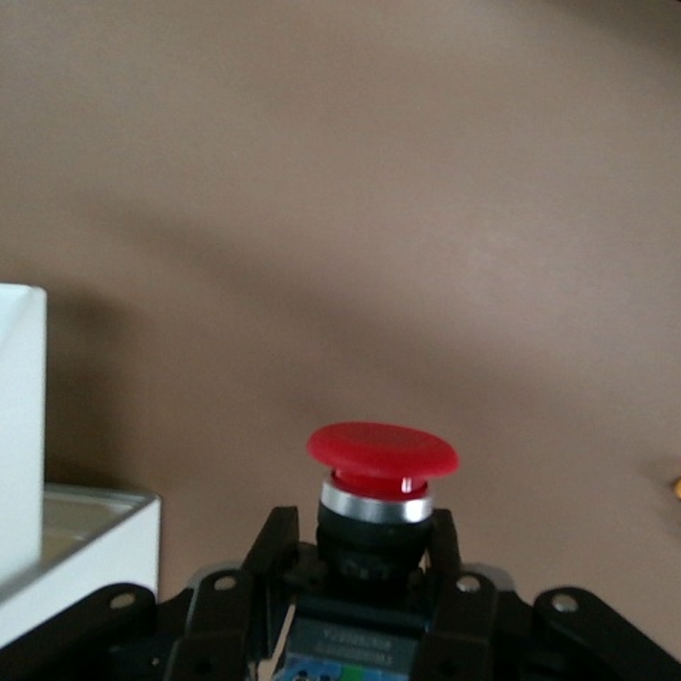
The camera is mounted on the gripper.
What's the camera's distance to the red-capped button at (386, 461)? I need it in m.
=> Roughly 0.140 metres
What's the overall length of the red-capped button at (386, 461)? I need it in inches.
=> Roughly 1.5 inches
